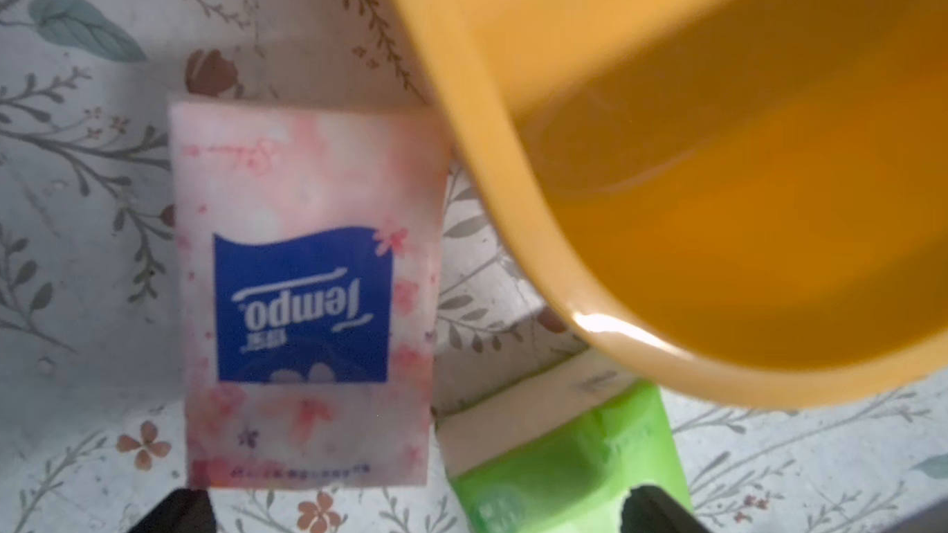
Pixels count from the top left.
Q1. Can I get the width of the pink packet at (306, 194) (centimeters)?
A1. 4.8 cm, roughly.

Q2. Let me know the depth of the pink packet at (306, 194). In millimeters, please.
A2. Close to 83 mm.

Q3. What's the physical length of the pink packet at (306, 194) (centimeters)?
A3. I make the pink packet at (306, 194) about 7.0 cm.

